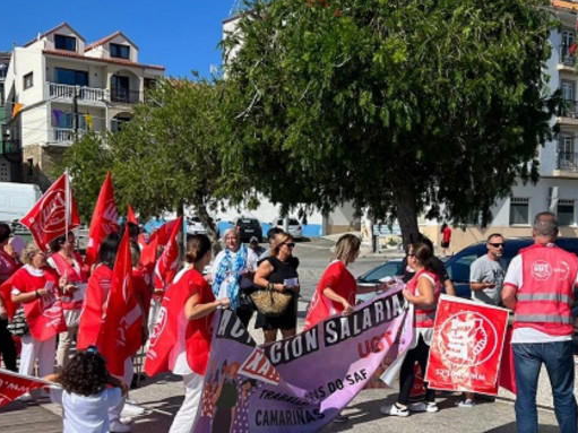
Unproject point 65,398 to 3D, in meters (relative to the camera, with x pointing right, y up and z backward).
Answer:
(-1.29, -1.05, -4.85)

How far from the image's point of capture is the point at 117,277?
6405mm

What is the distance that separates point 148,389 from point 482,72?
578 centimetres

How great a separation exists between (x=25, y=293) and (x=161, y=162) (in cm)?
1089

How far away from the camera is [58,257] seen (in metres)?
8.89

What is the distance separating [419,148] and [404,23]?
168cm

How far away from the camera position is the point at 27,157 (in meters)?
57.0

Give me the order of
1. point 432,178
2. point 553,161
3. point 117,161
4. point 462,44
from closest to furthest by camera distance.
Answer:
point 462,44 → point 432,178 → point 117,161 → point 553,161

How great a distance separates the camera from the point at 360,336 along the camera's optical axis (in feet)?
25.0

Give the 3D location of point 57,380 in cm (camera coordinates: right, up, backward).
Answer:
(-137, -97, -500)

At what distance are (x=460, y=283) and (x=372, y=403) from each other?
4.46 metres

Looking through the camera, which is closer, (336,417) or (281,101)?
(336,417)

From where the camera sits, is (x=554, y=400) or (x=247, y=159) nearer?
(x=554, y=400)

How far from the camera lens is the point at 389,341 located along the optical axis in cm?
777

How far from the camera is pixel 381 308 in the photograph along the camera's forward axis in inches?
306

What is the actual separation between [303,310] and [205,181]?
11.8 ft

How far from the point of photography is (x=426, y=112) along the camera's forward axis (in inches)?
430

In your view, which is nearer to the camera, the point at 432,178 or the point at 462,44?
the point at 462,44

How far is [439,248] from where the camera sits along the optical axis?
138 ft

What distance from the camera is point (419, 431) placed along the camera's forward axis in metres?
7.23

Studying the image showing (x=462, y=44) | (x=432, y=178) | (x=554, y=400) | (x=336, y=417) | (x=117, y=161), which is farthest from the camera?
(x=117, y=161)

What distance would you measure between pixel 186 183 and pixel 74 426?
13235mm

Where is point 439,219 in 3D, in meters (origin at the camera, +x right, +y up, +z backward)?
(2.48, -0.06, -13.63)
